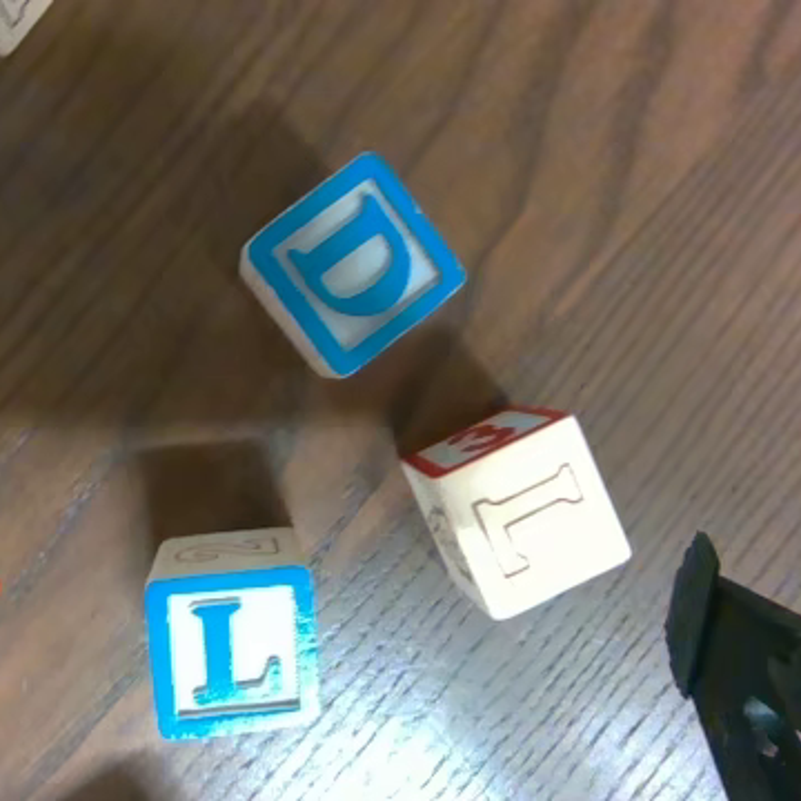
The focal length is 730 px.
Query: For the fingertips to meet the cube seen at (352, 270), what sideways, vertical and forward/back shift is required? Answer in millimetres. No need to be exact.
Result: 10 right, 37 up and 57 forward
